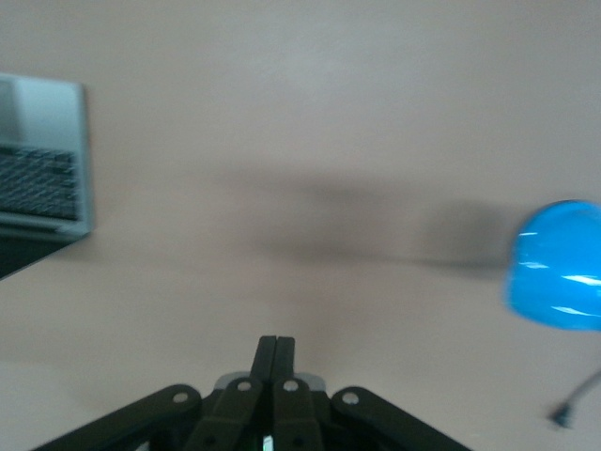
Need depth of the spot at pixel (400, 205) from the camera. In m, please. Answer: Approximately 0.516 metres.
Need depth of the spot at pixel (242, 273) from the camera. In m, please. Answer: Approximately 0.559 metres.
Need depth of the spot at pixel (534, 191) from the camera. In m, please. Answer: Approximately 0.502 metres.
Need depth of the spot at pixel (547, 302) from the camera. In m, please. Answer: Approximately 0.302 metres.
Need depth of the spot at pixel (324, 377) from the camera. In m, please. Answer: Approximately 0.617 metres.
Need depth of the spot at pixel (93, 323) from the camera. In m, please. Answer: Approximately 0.599 metres.
